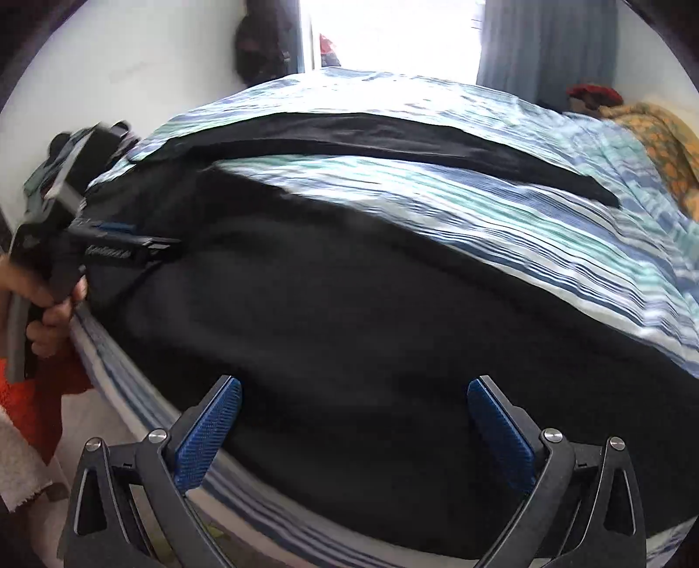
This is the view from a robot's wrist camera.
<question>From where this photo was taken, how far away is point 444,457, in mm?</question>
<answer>I'd estimate 93 millimetres.</answer>
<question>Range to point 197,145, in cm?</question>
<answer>The depth is 32.6 centimetres.</answer>
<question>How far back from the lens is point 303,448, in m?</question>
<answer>It's roughly 0.097 metres from the lens.</answer>
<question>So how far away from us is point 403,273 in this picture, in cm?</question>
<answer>Close to 15.6 centimetres.</answer>
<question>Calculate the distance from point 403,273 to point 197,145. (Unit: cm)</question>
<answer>The distance is about 40.2 centimetres.</answer>
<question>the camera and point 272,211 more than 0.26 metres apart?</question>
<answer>no</answer>
